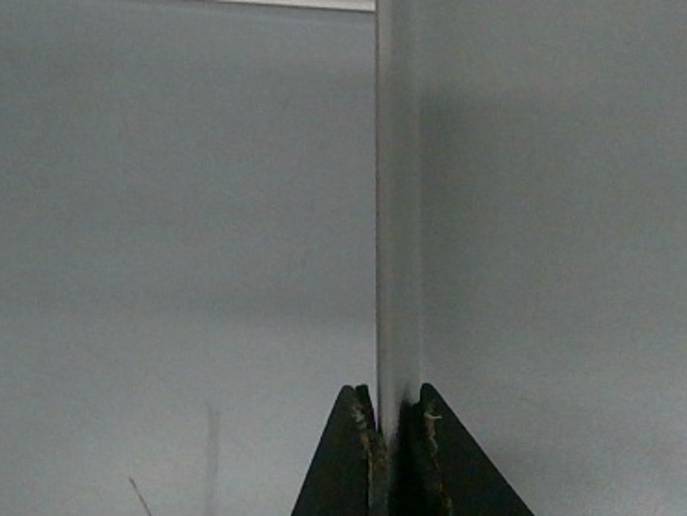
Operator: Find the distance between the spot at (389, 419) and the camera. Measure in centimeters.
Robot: About 9.1 cm
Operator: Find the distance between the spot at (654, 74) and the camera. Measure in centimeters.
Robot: About 12.3 cm
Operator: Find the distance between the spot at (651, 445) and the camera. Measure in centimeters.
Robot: About 10.7 cm
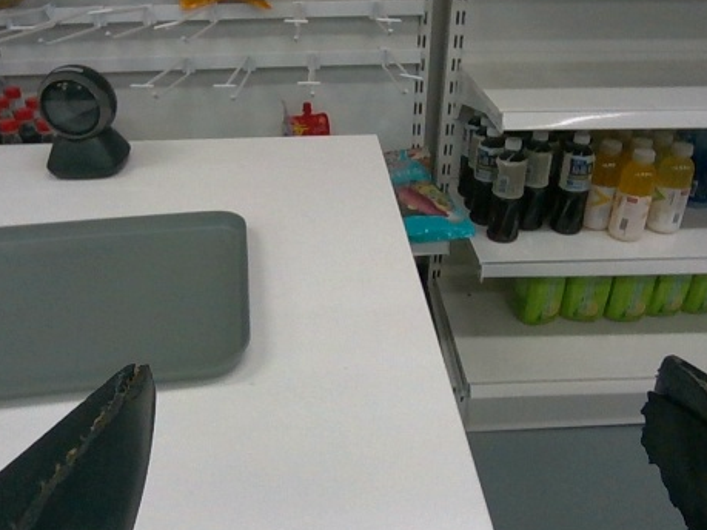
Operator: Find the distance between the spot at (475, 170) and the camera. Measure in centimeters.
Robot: About 127.0 cm
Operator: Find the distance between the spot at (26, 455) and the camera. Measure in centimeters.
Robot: About 7.6 cm
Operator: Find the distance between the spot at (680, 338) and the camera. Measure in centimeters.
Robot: About 137.8 cm
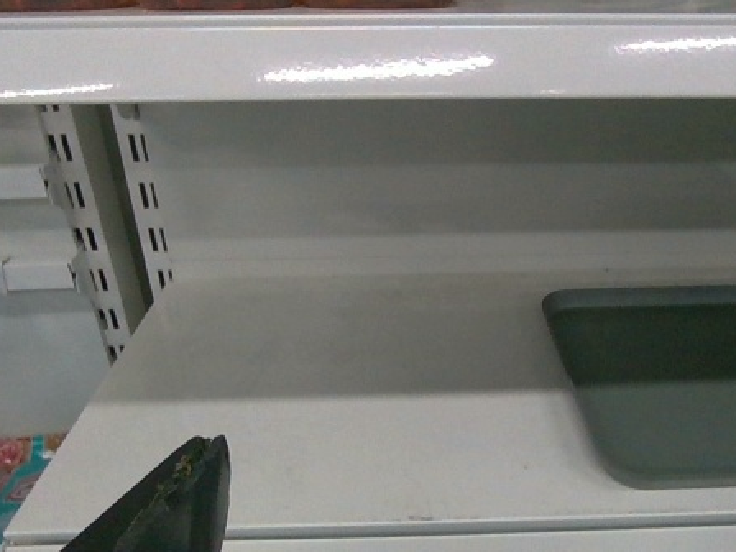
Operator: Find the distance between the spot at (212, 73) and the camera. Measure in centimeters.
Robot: About 29.3 cm
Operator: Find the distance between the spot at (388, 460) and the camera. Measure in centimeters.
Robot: About 45.9 cm
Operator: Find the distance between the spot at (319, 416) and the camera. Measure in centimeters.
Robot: About 51.2 cm
